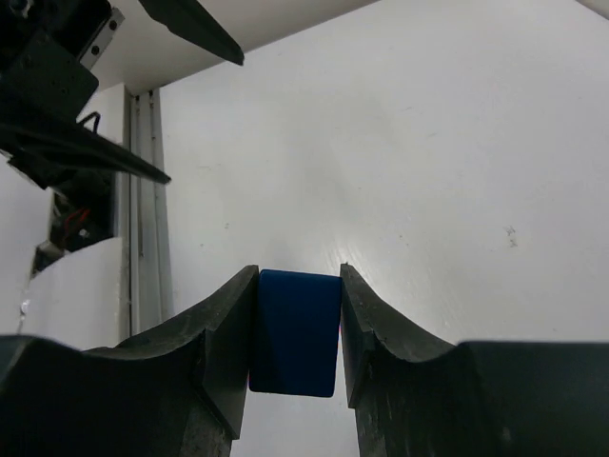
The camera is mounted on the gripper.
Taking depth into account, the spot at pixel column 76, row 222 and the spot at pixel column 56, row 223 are 5.0 cm apart.
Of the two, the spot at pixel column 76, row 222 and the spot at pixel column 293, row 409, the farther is the spot at pixel column 76, row 222.
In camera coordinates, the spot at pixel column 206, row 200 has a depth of 52.6 cm.
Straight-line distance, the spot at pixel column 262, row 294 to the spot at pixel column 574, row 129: 48.6 cm.
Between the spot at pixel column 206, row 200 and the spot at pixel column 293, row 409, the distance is 30.3 cm.
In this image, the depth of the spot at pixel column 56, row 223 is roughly 56.8 cm.
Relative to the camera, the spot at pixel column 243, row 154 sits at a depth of 56.0 cm.
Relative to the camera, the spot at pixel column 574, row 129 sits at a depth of 45.0 cm.
